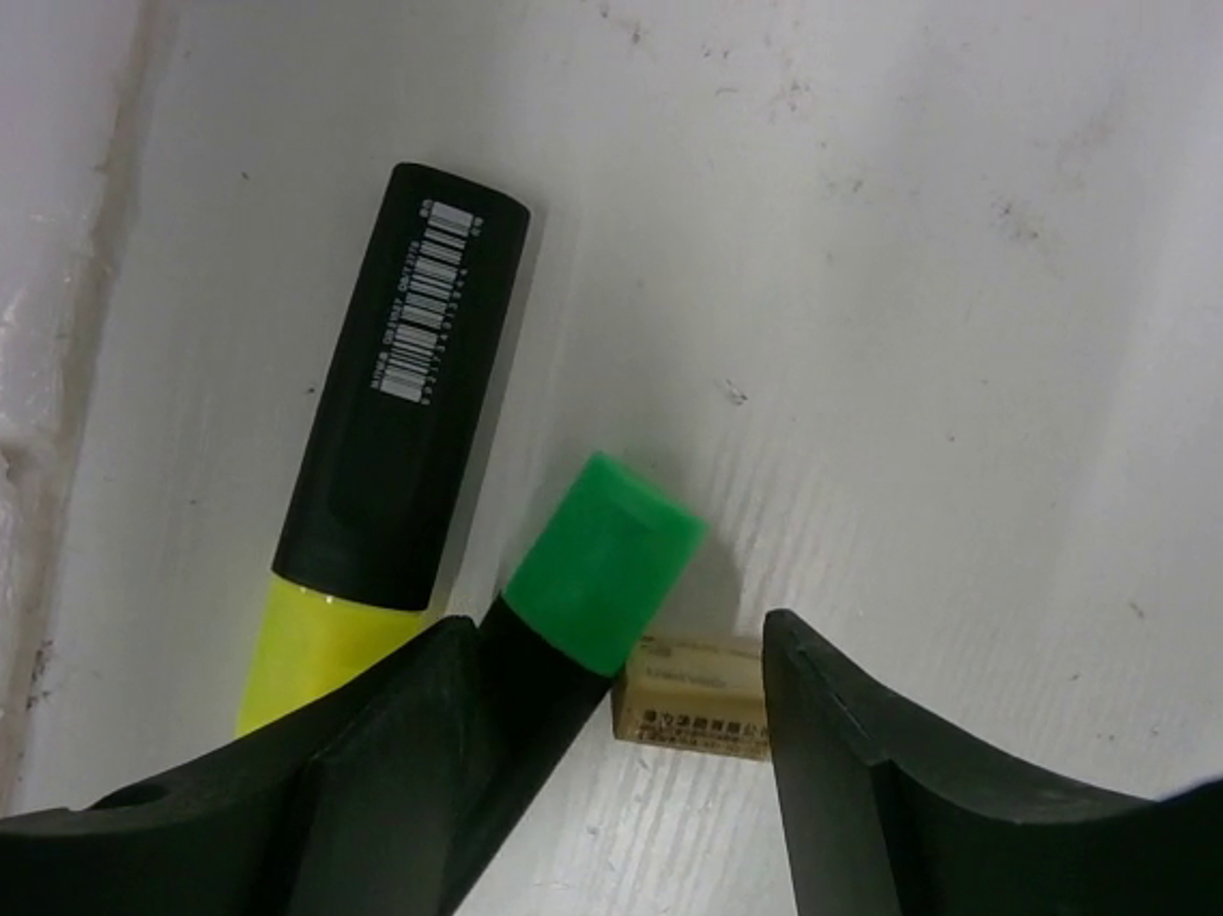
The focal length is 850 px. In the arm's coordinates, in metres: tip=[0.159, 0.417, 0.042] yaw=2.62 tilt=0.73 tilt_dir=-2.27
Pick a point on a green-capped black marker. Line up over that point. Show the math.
Green-capped black marker: at (605, 555)
Where the gripper would land: (619, 631)
Gap right in the picture ≈ -0.002 m
Gap up in the picture ≈ 0.014 m
Picture right, in the arm's axes = (cos(yaw), sin(yaw)) = (cos(2.62), sin(2.62)) = (-0.867, 0.498)
Picture up, in the arm's axes = (-sin(yaw), cos(yaw)) = (-0.498, -0.867)
Move = gap right * picture right + gap up * picture up = -0.002 * (-0.867, 0.498) + 0.014 * (-0.498, -0.867) = (-0.005, -0.013) m
Goal = tip + move = (0.159, 0.417) + (-0.005, -0.013) = (0.154, 0.404) m
Distance to move = sqrt((-0.005)^2 + (-0.013)^2) = 0.014 m
Lined up before moving (within 0.02 m)? 0.014 < 0.02, so yes
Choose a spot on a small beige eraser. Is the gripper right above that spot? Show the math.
Small beige eraser: at (697, 702)
Where the gripper would land: (619, 631)
Gap right in the picture ≈ 0.013 m
Gap up in the picture ≈ -0.012 m
Picture right, in the arm's axes = (cos(yaw), sin(yaw)) = (cos(2.62), sin(2.62)) = (-0.867, 0.498)
Picture up, in the arm's axes = (-sin(yaw), cos(yaw)) = (-0.498, -0.867)
Move = gap right * picture right + gap up * picture up = 0.013 * (-0.867, 0.498) + (-0.012) * (-0.498, -0.867) = (-0.005, 0.017) m
Goal = tip + move = (0.159, 0.417) + (-0.005, 0.017) = (0.154, 0.434) m
Distance to move = sqrt((-0.005)^2 + 0.017^2) = 0.018 m
Lined up (within 0.02 m)? 0.018 < 0.02, so yes
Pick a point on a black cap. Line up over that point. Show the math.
Black cap: at (400, 409)
Where the gripper would land: (619, 631)
Gap right in the picture ≈ -0.035 m
Gap up in the picture ≈ 0.040 m
Picture right, in the arm's axes = (cos(yaw), sin(yaw)) = (cos(2.62), sin(2.62)) = (-0.867, 0.498)
Picture up, in the arm's axes = (-sin(yaw), cos(yaw)) = (-0.498, -0.867)
Move = gap right * picture right + gap up * picture up = -0.035 * (-0.867, 0.498) + 0.040 * (-0.498, -0.867) = (0.010, -0.052) m
Goal = tip + move = (0.159, 0.417) + (0.010, -0.052) = (0.169, 0.365) m
Distance to move = sqrt(0.010^2 + (-0.052)^2) = 0.053 m
Lined up before moving (within 0.02 m)? 0.053 >= 0.02, so no
